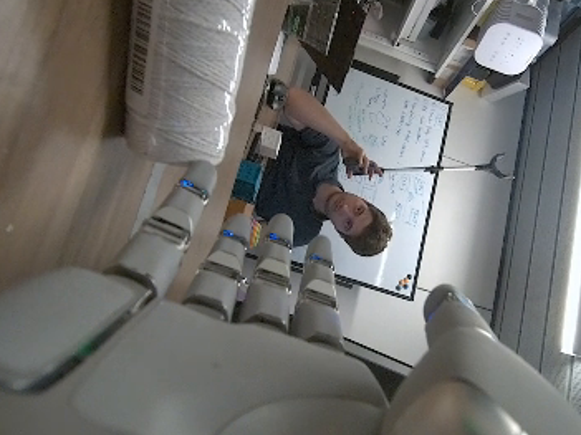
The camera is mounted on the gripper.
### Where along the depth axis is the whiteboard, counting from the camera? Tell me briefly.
2.18m from the camera.

